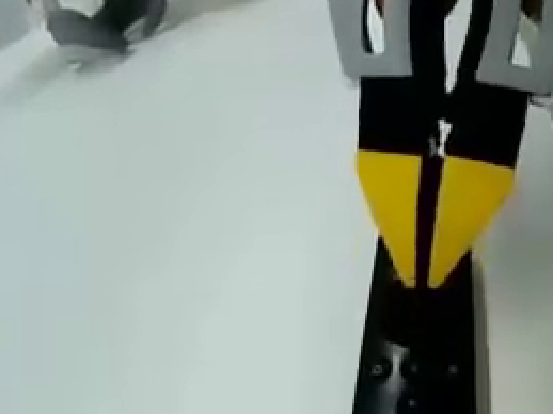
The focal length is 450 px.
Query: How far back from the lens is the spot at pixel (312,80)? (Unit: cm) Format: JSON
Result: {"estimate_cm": 33.9}
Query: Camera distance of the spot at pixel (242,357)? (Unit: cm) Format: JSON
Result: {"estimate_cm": 16.3}
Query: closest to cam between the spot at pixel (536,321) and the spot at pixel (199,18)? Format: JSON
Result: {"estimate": "spot at pixel (536,321)"}
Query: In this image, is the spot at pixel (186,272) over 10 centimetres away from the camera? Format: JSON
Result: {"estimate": true}
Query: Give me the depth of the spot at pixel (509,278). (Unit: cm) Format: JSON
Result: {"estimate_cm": 16.1}
